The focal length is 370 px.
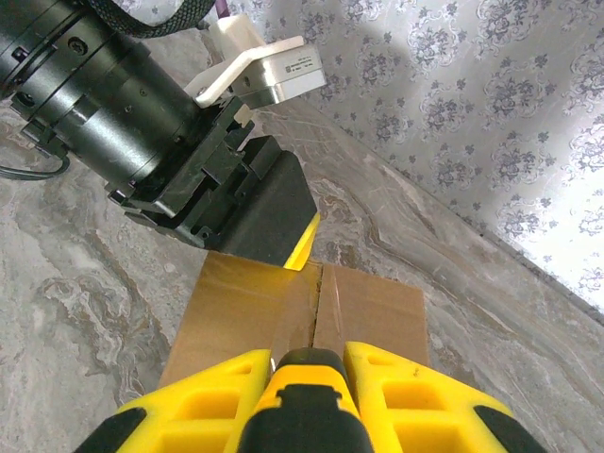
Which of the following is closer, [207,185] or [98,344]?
[207,185]

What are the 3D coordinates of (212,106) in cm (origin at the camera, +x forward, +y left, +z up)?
(17.0, 4.2, 5.6)

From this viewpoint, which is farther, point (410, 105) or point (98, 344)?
point (410, 105)

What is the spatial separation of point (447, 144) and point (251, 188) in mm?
420

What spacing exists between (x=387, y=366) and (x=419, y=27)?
1.604 feet

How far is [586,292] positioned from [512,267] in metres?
0.104

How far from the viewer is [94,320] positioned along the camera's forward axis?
32.4 centimetres

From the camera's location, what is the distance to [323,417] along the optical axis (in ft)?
0.178

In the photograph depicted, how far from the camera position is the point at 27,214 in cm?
36.7

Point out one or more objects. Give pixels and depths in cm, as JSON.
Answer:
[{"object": "yellow-and-black cutter", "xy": [304, 405], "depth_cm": 5.7}]

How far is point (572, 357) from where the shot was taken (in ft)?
1.421

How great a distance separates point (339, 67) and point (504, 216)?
1.066 ft

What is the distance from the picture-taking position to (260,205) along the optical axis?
0.555ft

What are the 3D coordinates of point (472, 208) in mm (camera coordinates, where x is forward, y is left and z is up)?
(537, -248, 28)

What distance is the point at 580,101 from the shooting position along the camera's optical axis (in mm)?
394

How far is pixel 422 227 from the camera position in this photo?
0.499 meters

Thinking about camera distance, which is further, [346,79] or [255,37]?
[346,79]

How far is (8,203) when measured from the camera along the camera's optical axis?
0.369 meters
